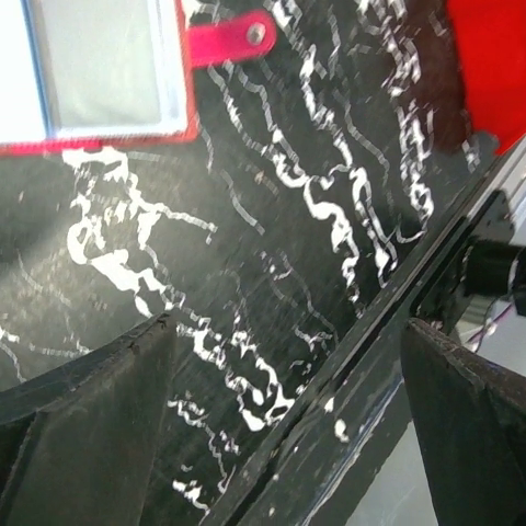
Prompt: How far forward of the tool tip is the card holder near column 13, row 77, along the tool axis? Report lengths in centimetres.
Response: ~12.2 centimetres

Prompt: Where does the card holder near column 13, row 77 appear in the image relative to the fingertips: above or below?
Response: above

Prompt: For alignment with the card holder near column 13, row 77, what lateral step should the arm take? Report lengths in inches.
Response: 4.9 inches left

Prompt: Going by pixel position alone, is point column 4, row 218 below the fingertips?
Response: no

